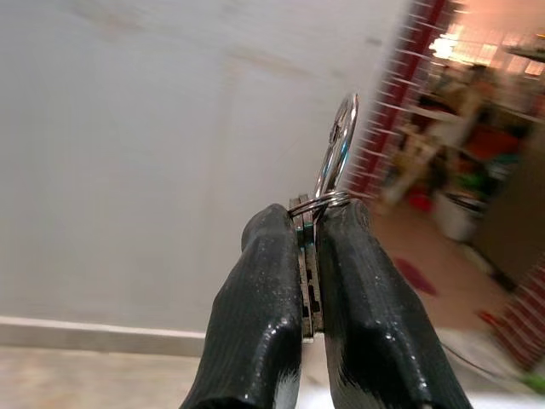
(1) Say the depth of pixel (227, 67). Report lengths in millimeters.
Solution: 628 mm
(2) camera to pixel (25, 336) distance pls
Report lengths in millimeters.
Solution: 828 mm
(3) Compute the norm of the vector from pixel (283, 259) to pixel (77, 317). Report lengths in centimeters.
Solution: 93.5 cm
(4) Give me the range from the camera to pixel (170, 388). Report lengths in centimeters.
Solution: 85.7 cm
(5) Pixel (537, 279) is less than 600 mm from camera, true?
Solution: nope
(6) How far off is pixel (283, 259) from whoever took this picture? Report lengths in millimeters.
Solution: 68 mm
